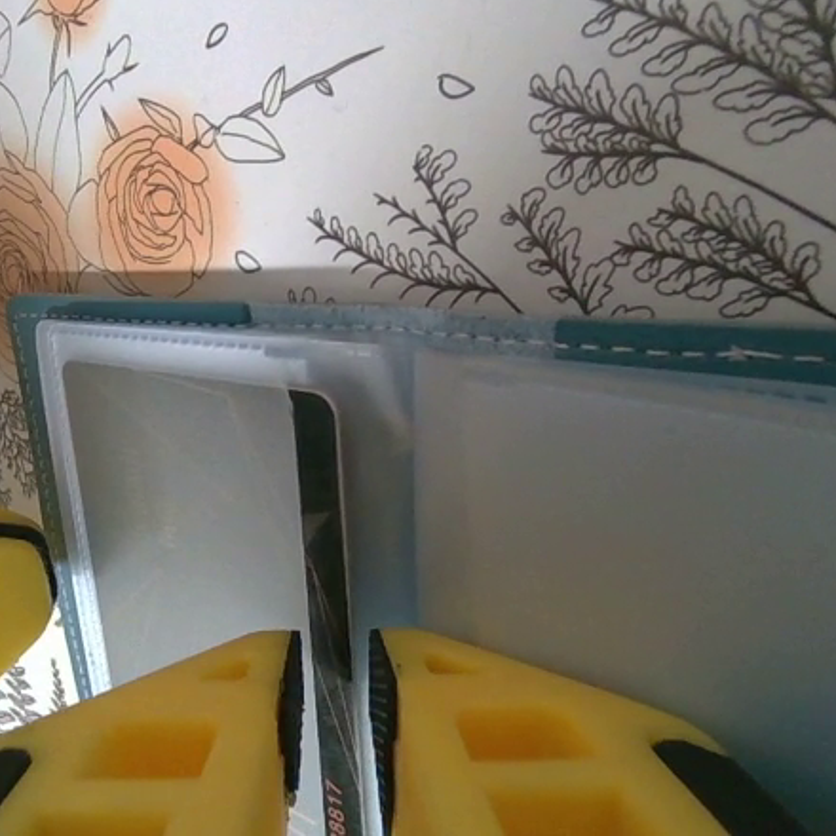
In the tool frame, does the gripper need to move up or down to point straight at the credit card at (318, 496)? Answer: You'd move up.
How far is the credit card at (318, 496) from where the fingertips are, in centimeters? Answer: Looks like 2.2 centimeters.
